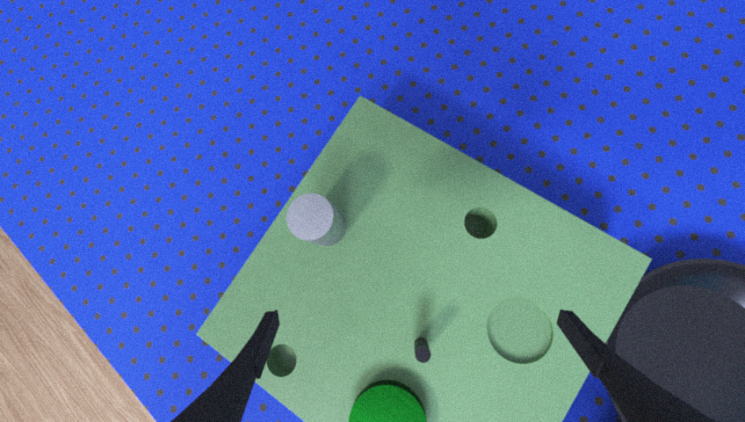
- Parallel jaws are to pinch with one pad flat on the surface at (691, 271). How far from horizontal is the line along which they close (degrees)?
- 43°
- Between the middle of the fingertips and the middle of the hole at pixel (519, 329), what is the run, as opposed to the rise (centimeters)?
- 5.8 cm
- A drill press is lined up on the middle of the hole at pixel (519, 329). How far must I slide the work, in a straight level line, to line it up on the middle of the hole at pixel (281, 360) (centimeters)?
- 13.2 cm
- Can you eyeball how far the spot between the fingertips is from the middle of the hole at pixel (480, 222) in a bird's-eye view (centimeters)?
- 5.8 cm
